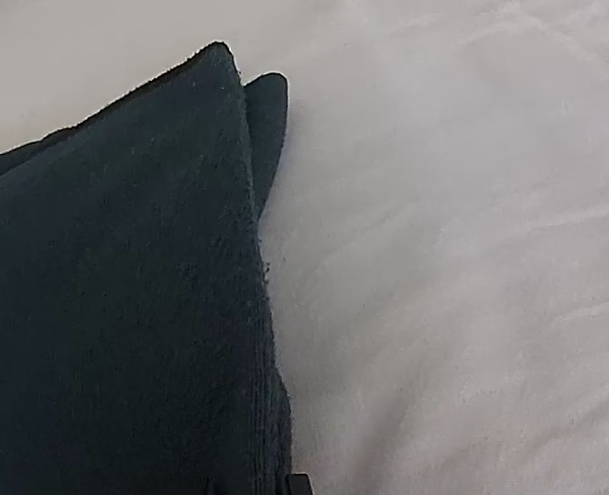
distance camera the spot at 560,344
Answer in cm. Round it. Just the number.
13
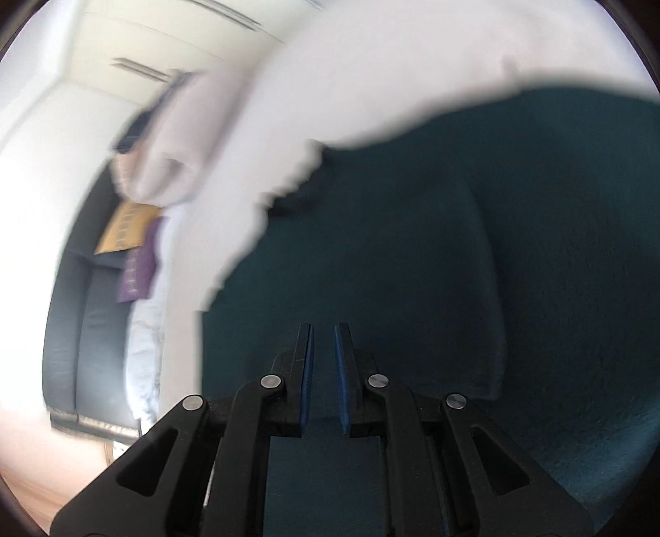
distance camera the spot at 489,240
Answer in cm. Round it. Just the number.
12
